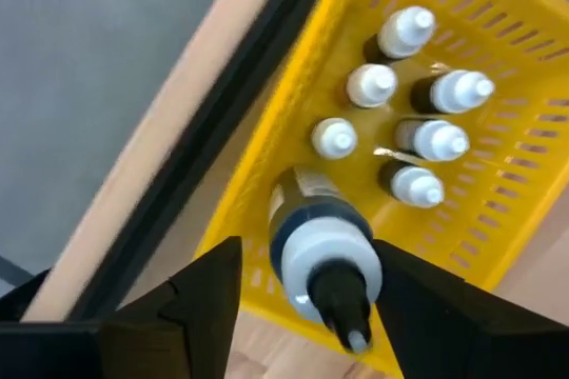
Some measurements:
Query: The small bottle @ 319,247 is how far from the camera (cm)? No need to be exact.
Result: 9 centimeters
Query: To center the yellow bin @ 525,158 on the gripper's axis, what sideways and vertical motion is required (cm)? No need to be exact.
Result: 10 centimeters to the right, 2 centimeters up
Query: How far is the yellow bin @ 525,158 beyond where the jaws currently end, along the gripper axis (cm)? No need to be exact.
Result: 4 centimeters
Query: Operator here: in the gripper camera, should I jog up or down to aim at the small bottle @ 319,247?
Result: Up
